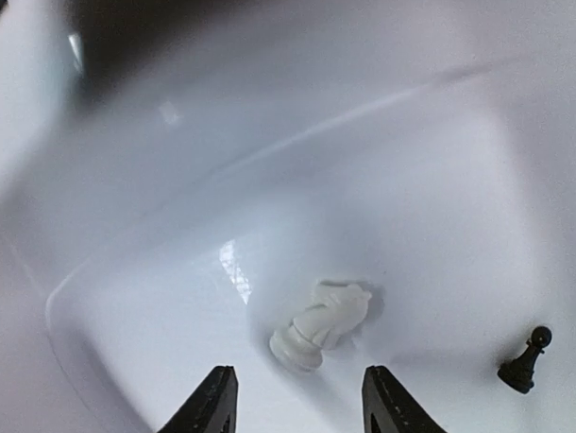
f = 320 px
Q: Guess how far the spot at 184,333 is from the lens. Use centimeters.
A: I'd say 10.8 centimeters.
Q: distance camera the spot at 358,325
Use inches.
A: I'd say 3.8 inches.
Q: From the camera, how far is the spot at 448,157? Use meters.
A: Depth: 0.080 meters.
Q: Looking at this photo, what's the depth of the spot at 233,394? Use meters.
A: 0.094 meters or so.
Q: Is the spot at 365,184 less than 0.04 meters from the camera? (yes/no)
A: No.
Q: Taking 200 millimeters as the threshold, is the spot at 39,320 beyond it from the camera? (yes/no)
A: No.
